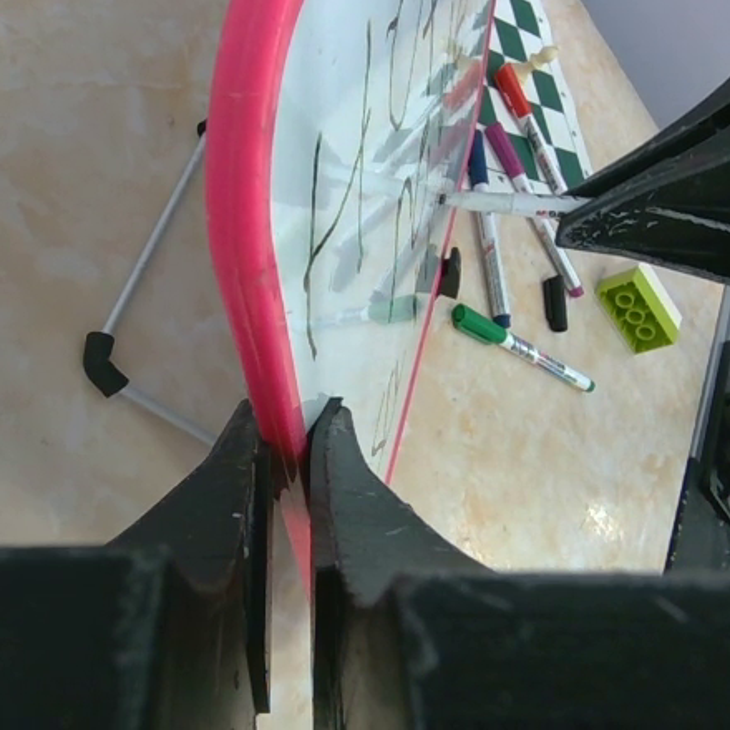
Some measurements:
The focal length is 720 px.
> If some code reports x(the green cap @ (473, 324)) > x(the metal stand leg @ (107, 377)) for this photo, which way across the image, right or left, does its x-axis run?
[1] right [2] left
[1] right
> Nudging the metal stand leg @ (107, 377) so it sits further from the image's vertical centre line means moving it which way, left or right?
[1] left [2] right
[1] left
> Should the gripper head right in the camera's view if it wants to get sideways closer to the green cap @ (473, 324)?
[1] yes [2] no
[1] yes
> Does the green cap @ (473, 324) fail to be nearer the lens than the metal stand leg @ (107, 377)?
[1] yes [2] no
[1] yes
